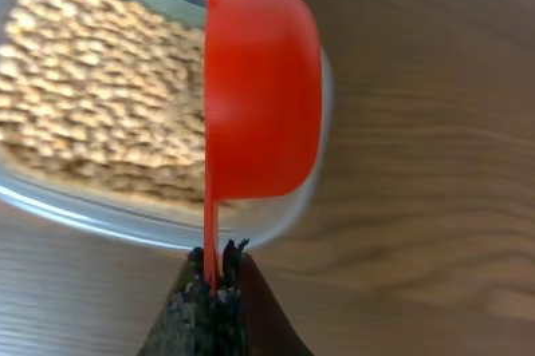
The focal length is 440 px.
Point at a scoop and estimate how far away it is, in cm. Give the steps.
Location: (264, 63)
Edges: (205, 137), (318, 137)
Apparent span = 318 - 205 = 113 px
Real span ≈ 2.9 cm
Depth = focal length × real span / apparent span = 440 × 2.9 / 113 = 11.3 cm
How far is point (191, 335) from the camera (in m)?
0.066
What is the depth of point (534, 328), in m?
0.305
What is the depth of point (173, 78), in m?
0.219
